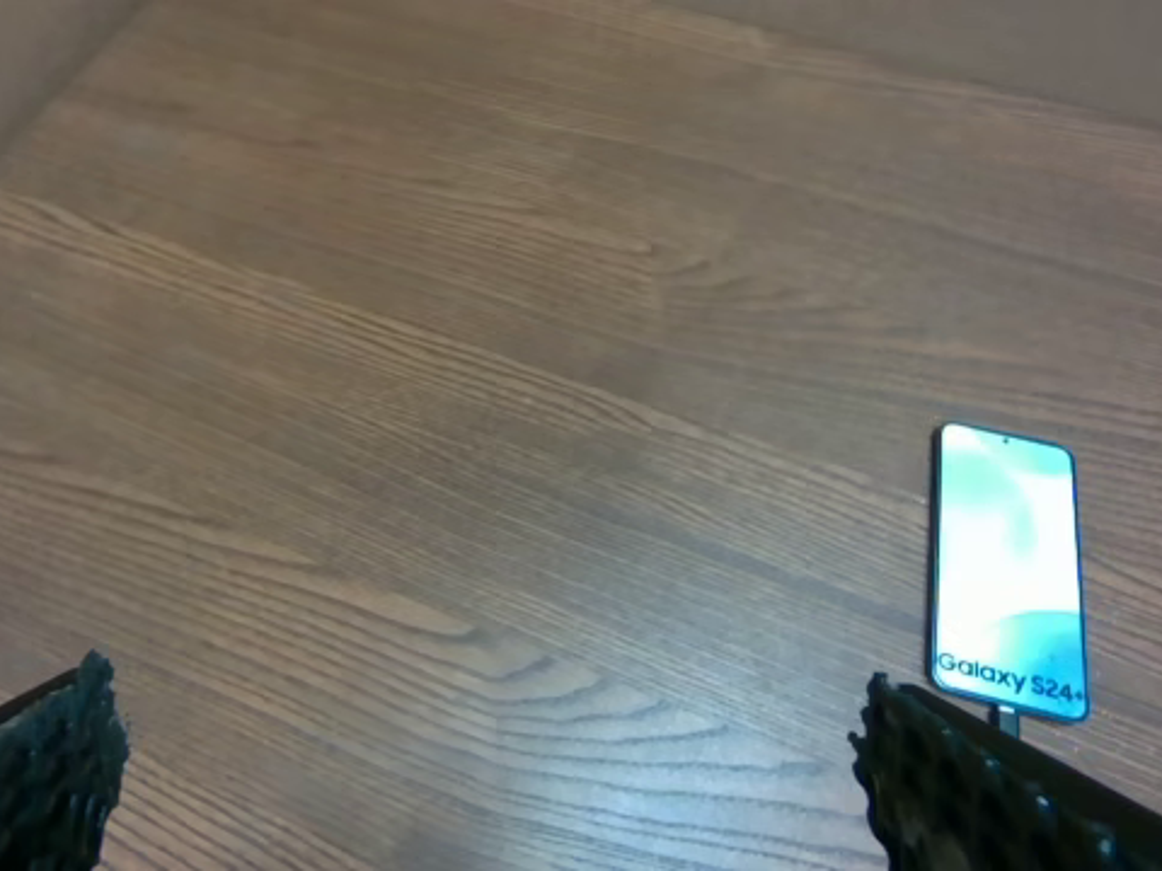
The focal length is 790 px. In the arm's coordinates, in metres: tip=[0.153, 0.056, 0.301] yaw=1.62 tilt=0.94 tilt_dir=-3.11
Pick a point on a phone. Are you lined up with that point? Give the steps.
Phone: pixel (1010, 632)
Where the gripper would land, going straight down: (478, 814)
Gap right in the image ≈ 0.275 m
Gap up in the image ≈ 0.086 m
Image right, in the arm's axes = (cos(yaw), sin(yaw)) = (cos(1.62), sin(1.62)) = (-0.049, 0.999)
Image up, in the arm's axes = (-sin(yaw), cos(yaw)) = (-0.999, -0.049)
Move = gap right × image right + gap up × image up = 0.275 × (-0.049, 0.999) + 0.086 × (-0.999, -0.049) = (-0.099, 0.271) m
Goal = tip + move = (0.153, 0.056) + (-0.099, 0.271) = (0.054, 0.327) m
Distance to move = √((-0.099)² + 0.271²) = 0.289 m
Lined up (within 0.02 m)? 0.289 ≥ 0.02, so no
